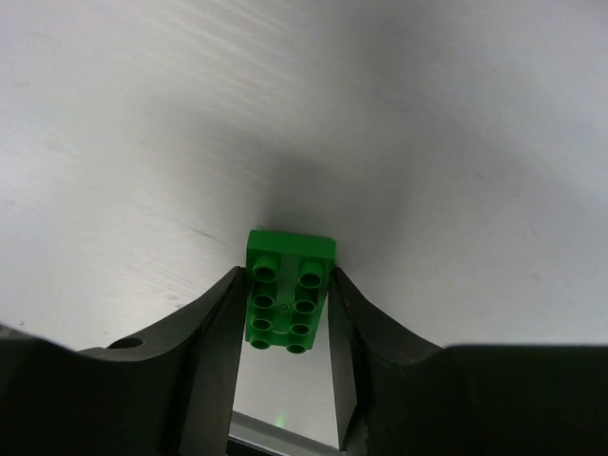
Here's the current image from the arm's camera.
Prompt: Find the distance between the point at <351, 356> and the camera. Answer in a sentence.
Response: The distance between the lens and the point at <351, 356> is 7.4 cm.

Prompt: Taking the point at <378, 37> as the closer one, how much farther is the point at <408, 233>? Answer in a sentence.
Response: Subtracting the depth of the point at <378, 37> from that of the point at <408, 233> gives 4.0 cm.

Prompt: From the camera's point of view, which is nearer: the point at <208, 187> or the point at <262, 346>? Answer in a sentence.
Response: When the point at <208, 187> and the point at <262, 346> are compared by distance to the camera, the closer is the point at <208, 187>.

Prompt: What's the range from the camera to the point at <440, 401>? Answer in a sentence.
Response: The point at <440, 401> appears at a camera distance of 3.7 cm.

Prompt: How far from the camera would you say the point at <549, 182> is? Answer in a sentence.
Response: The depth of the point at <549, 182> is 10.8 cm.

